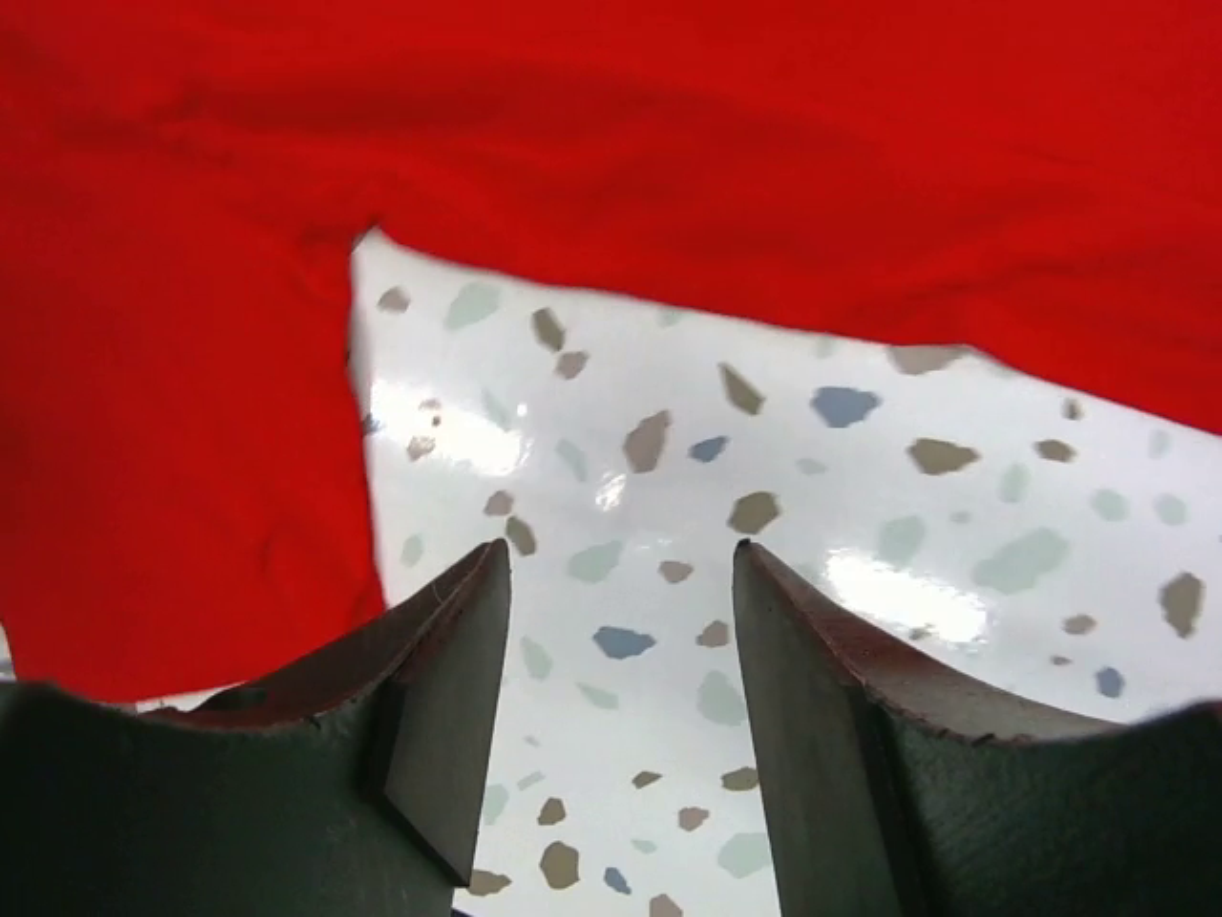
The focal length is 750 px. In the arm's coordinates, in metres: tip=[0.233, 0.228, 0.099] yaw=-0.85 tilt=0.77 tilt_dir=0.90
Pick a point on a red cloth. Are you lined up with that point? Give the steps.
Red cloth: at (990, 176)
Where the gripper would land if lowered straight down: (670, 495)
Error right in the image ≈ 0.086 m
Error up in the image ≈ 0.089 m
Image right, in the arm's axes = (cos(yaw), sin(yaw)) = (cos(-0.85), sin(-0.85)) = (0.660, -0.751)
Image up, in the arm's axes = (-sin(yaw), cos(yaw)) = (0.751, 0.660)
Move = error right × image right + error up × image up = 0.086 × (0.660, -0.751) + 0.089 × (0.751, 0.660) = (0.124, -0.006) m
Goal = tip + move = (0.233, 0.228) + (0.124, -0.006) = (0.357, 0.222) m
Length of the move = √(0.124² + (-0.006)²) = 0.124 m
Lined up (within 0.02 m)? 0.124 ≥ 0.02, so no
